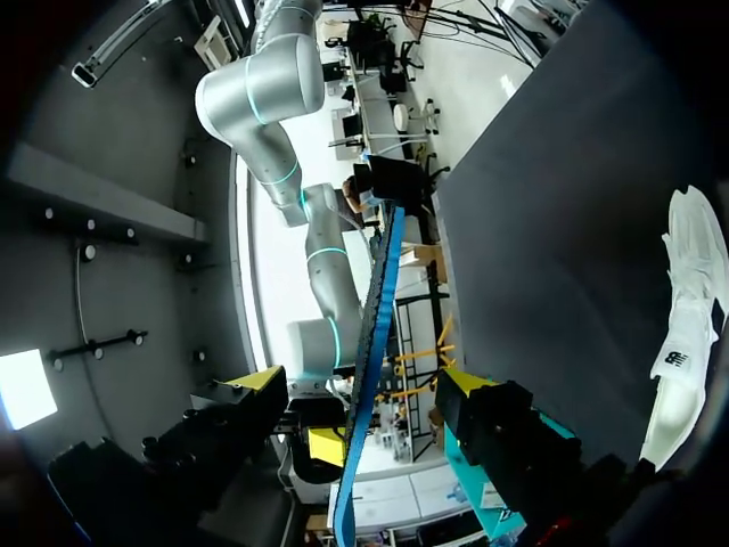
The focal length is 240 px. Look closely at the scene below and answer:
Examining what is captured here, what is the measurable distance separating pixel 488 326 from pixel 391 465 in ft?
10.445

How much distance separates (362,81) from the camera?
2870 mm

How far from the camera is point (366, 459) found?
285.0 centimetres

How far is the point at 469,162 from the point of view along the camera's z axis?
576mm

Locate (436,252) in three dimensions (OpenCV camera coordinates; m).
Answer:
(0.822, -0.299, 2.563)

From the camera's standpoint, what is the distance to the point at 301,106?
0.819ft

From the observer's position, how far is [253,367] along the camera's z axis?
2780 millimetres

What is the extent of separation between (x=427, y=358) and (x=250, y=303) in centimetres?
254.3

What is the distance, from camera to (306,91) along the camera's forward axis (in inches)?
9.08

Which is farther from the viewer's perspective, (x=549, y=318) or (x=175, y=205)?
(x=175, y=205)

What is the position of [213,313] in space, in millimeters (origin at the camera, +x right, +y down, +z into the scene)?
(-2017, 467, 2796)

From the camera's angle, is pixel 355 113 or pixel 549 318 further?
pixel 355 113

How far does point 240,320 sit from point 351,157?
8.670ft

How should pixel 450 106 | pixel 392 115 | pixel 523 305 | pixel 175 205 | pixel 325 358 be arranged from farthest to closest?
pixel 392 115, pixel 175 205, pixel 450 106, pixel 523 305, pixel 325 358

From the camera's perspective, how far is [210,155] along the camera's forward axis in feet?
9.119

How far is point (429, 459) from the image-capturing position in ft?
8.508

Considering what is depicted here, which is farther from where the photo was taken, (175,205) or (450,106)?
(175,205)

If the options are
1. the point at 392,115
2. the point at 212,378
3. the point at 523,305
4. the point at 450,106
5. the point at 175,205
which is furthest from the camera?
the point at 392,115

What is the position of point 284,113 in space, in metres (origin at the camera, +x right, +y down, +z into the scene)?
(-0.105, -0.223, 0.254)

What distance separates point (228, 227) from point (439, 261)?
2725 mm

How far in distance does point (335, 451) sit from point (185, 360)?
3.159m

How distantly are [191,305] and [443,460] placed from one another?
405.0cm

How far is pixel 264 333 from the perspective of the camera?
3.152m
